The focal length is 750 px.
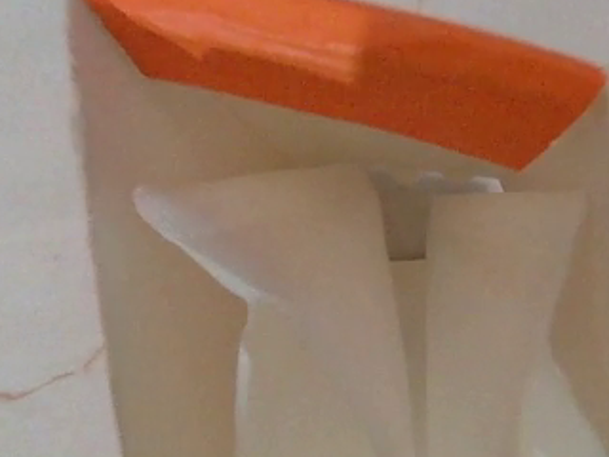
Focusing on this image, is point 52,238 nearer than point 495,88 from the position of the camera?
No

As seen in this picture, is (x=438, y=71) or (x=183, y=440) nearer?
(x=438, y=71)

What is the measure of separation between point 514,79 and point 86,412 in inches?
6.27

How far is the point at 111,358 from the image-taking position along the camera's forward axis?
0.197 metres

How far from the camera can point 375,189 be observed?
0.198m

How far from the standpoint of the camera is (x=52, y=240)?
0.199m

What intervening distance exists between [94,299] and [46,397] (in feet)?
0.089

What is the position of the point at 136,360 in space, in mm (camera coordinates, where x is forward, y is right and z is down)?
(196, -43, 34)

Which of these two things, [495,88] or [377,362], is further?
[377,362]

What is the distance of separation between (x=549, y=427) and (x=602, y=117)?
8.7 cm

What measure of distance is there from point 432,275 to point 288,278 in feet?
0.130

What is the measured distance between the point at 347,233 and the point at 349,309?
0.019m

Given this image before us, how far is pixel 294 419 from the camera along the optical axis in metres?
0.194

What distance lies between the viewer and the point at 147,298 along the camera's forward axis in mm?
197

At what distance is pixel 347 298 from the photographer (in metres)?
0.190

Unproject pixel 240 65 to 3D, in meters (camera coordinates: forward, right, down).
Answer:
(0.077, -0.006, -0.016)

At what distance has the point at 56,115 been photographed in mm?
202

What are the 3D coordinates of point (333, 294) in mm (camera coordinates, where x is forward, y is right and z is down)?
(189, 8, 17)

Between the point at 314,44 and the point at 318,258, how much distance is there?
0.395 ft

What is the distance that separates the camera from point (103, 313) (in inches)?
7.77

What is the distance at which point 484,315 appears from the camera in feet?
0.639
